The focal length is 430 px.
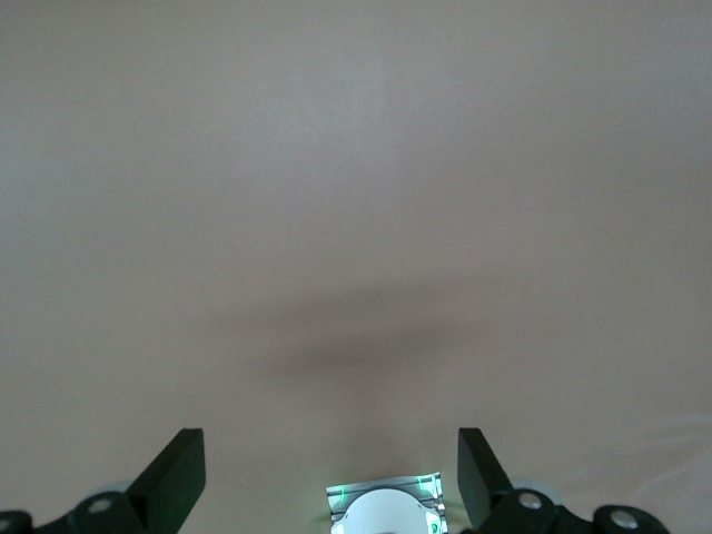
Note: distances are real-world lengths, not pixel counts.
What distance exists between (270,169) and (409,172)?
19.7cm

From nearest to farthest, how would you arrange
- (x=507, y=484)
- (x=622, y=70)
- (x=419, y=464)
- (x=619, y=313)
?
(x=507, y=484) → (x=622, y=70) → (x=619, y=313) → (x=419, y=464)

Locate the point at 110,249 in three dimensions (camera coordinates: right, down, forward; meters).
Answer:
(-0.366, -0.033, 0.630)

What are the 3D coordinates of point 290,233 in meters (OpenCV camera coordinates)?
(-0.100, -0.057, 0.629)

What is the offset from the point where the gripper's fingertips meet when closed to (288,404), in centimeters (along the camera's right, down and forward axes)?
(-10.2, 14.9, 52.2)

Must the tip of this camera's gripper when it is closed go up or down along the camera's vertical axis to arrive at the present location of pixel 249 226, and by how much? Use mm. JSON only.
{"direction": "up", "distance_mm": 128}

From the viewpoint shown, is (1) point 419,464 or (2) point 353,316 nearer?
(2) point 353,316

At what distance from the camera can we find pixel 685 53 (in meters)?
0.588

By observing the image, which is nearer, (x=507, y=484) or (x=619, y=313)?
(x=507, y=484)

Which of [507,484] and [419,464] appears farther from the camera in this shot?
[419,464]

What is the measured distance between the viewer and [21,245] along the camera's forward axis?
62.6 centimetres

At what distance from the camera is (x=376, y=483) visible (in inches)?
28.32

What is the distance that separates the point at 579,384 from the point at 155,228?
2.286 feet

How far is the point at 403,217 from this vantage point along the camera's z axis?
62.8 cm

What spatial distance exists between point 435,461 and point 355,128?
1.780 feet

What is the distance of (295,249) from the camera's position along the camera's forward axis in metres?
0.634

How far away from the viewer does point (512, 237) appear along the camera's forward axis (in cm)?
63.7

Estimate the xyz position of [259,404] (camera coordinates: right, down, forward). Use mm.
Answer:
(-159, 211, 685)

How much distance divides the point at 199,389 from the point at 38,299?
27.5cm

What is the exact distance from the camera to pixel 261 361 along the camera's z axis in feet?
2.197

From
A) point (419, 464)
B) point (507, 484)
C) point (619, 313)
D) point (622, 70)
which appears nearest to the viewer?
point (507, 484)

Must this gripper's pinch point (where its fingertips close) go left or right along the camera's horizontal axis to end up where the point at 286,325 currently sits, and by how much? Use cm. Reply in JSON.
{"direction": "left", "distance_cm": 10.1}

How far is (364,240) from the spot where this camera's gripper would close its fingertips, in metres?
0.482

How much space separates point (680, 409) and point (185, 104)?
89.9 cm

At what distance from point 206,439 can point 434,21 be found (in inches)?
28.04

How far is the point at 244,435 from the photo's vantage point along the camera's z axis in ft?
2.285

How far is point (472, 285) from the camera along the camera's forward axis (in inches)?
25.62
